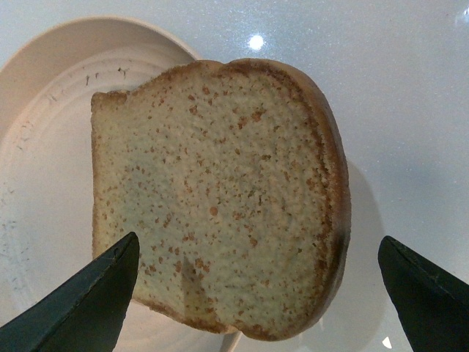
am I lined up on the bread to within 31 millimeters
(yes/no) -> Yes
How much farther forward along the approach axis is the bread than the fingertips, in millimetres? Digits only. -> 18
